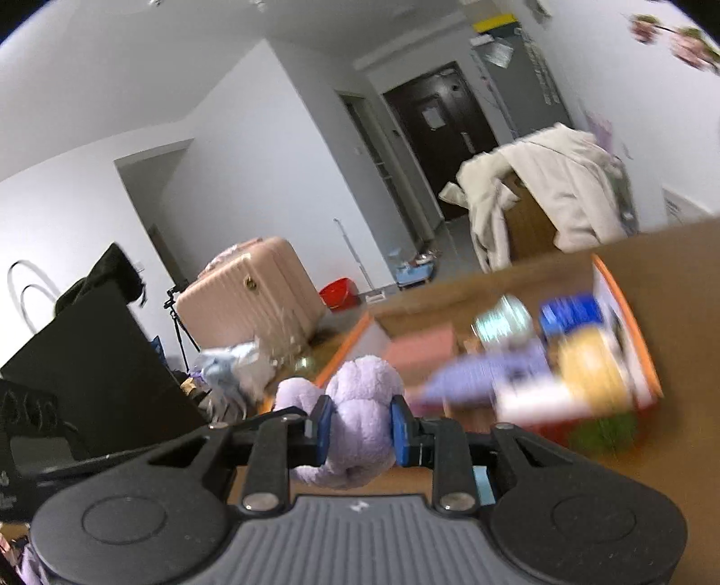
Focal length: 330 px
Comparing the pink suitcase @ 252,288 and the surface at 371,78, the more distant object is the surface at 371,78.
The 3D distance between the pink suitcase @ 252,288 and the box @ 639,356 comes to 0.6 m.
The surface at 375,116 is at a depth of 3.6 m.
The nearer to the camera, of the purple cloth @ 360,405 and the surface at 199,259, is the purple cloth @ 360,405.
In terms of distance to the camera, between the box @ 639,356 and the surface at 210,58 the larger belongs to the surface at 210,58.
